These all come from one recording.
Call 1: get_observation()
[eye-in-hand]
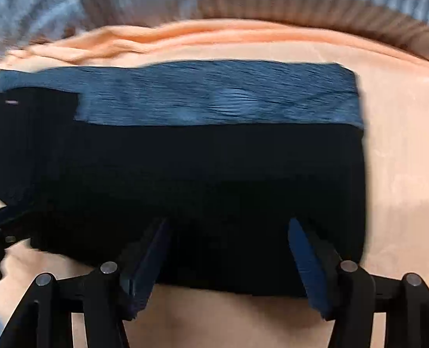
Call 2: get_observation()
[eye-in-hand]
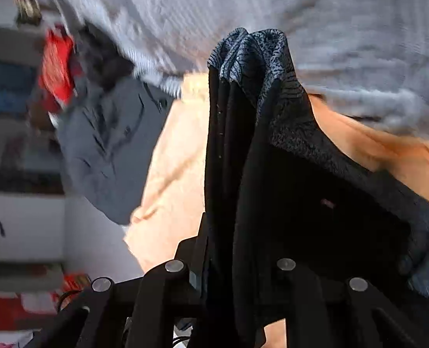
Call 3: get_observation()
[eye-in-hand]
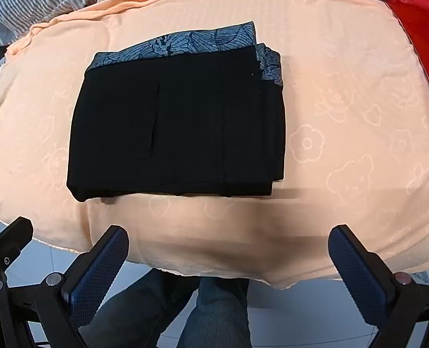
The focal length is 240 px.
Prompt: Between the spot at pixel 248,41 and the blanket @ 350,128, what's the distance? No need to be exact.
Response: about 17 cm

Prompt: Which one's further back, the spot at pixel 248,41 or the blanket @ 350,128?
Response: the blanket @ 350,128

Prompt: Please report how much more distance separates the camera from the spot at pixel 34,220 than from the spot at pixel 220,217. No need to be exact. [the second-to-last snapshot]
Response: about 283 cm

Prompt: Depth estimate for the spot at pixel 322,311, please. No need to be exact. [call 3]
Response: about 69 cm

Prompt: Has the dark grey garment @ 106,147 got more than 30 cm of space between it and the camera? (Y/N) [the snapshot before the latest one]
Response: Y

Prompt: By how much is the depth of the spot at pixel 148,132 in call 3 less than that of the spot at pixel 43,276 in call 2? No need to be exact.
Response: 278 cm

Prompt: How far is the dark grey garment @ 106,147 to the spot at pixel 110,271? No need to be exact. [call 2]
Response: about 184 cm

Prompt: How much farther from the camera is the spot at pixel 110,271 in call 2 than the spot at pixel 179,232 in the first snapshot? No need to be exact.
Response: 188 cm

